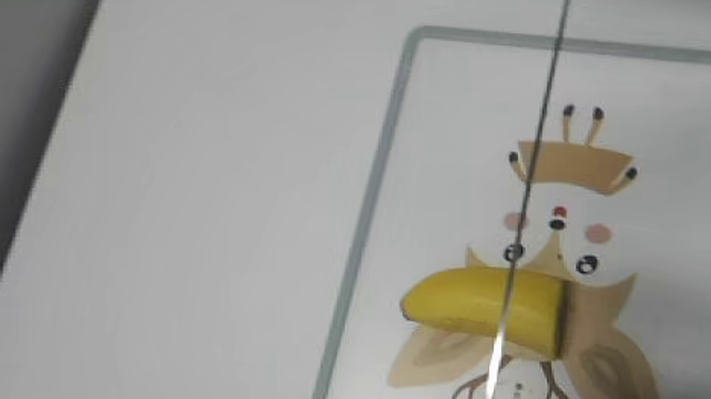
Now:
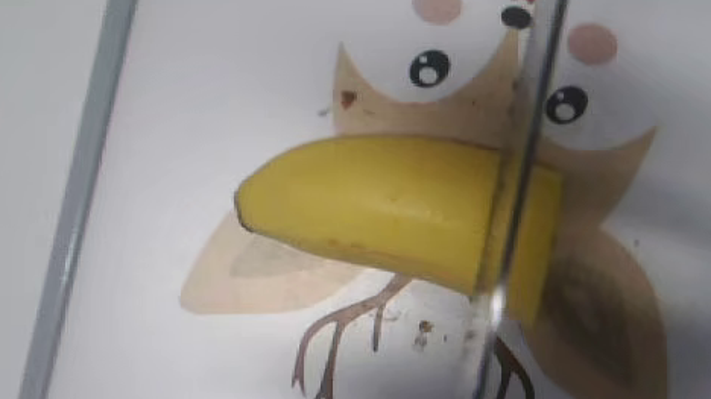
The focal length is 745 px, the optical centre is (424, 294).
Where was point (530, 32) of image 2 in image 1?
[565, 230]
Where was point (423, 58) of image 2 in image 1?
[510, 247]
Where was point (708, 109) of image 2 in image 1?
[664, 261]
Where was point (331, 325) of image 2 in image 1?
[468, 388]
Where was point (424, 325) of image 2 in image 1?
[518, 385]
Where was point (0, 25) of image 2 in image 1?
[299, 249]
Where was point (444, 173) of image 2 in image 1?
[520, 297]
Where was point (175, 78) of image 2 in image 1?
[384, 267]
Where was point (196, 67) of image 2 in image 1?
[395, 261]
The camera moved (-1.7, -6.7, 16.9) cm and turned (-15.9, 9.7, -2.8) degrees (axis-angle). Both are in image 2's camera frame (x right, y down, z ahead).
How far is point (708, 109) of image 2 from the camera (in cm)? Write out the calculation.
Same point in image 1: (664, 261)
Lens distortion: small
Corrected for the turn = (664, 261) rotated by (15.9, -9.7, 2.8) degrees = (545, 60)
Parallax in x = 545 − 708 = -163 px
Pixels from centre = 545 − 424 = 121 px
Depth = (focal length × move right − pixels from centre × move ahead) / parallax = (745 × (-1.7) − 121 × 16.9) / (-163) = (-1266.5 − 2044.9) / (-163) = -3311.4 / (-163) = 20.3 cm
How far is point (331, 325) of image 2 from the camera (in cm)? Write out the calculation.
Same point in image 1: (468, 388)
Lens distortion: small
Corrected for the turn = (468, 388) rotated by (15.9, -9.7, 2.8) degrees = (341, 178)
Parallax in y = 178 − 325 = -147 px
Pixels from centre = 178 − 294 = -116 px
Depth = (focal length × move down − pixels from centre × move ahead) / parallax = (745 × (-6.7) − (-116) × 16.9) / (-147) = (-4991.5 − (-1960.4)) / (-147) = -3031.1 / (-147) = 20.6 cm
